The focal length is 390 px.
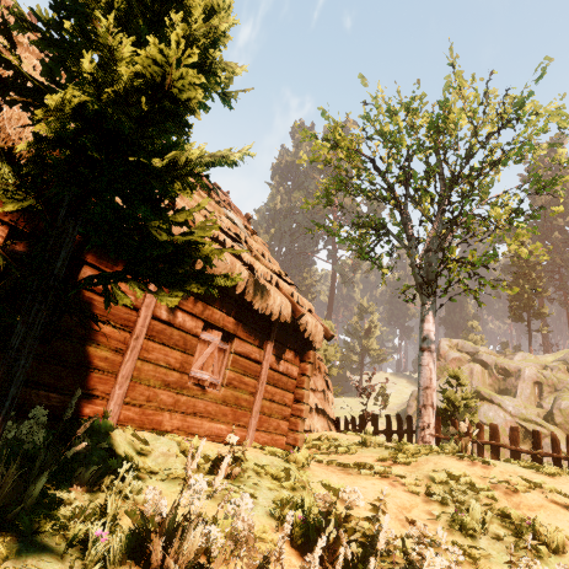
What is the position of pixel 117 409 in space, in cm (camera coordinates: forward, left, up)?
(621, 269, -198)

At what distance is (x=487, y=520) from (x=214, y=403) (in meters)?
5.08

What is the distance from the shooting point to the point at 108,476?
14.8ft

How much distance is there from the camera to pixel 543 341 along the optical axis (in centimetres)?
6245

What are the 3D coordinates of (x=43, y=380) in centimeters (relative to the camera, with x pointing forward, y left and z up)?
(529, 335, -132)

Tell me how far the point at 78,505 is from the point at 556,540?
6740 mm

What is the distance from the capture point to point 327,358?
45835 mm

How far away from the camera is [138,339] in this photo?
6.53 m

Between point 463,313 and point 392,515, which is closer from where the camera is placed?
point 392,515

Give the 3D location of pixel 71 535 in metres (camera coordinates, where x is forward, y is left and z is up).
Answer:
(3.26, 1.78, -2.07)

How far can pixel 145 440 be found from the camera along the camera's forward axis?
6291 millimetres

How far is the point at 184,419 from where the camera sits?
761 centimetres

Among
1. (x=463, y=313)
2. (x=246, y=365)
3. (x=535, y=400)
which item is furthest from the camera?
(x=463, y=313)

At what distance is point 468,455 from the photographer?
9.25 m

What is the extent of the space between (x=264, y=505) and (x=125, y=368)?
9.68 ft

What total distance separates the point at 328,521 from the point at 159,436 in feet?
10.2

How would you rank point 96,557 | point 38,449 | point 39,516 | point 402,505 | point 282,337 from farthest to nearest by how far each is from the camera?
point 282,337, point 402,505, point 38,449, point 39,516, point 96,557

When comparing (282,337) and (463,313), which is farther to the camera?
(463,313)

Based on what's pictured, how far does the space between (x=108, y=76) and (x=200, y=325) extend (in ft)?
20.1

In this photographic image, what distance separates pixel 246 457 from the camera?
6930mm

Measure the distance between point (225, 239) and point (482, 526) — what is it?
704cm

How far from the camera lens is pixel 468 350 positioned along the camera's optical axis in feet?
160
